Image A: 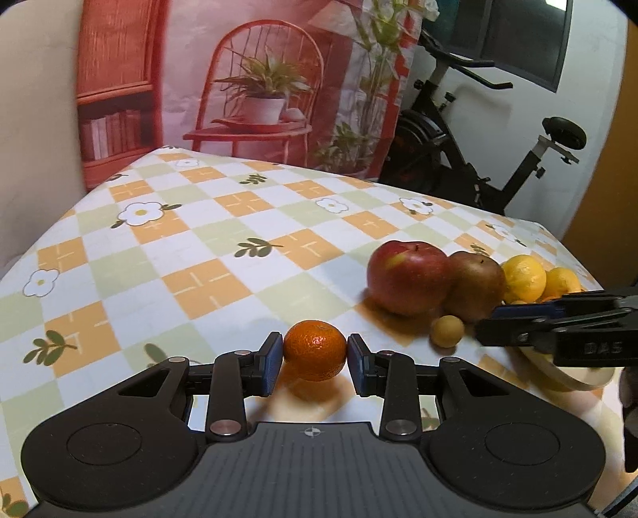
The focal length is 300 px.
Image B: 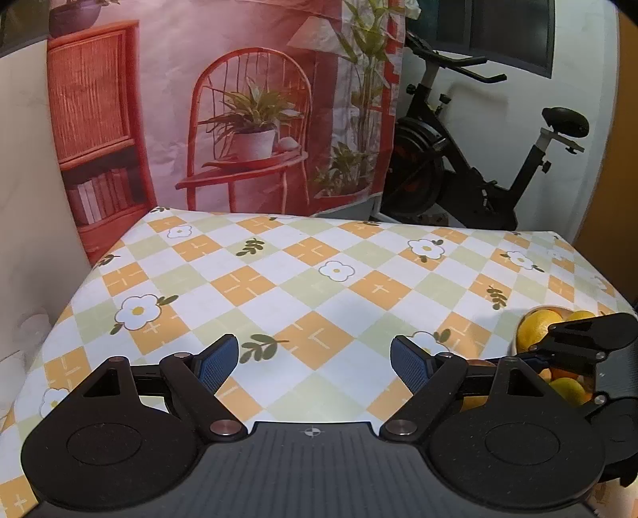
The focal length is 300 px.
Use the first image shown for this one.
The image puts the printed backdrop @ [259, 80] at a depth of 72.1 cm.
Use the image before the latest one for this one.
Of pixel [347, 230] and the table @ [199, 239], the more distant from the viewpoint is pixel [347, 230].
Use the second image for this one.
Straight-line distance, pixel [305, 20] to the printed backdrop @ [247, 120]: 37.4 cm.
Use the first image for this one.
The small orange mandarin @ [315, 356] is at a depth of 14.1 cm.
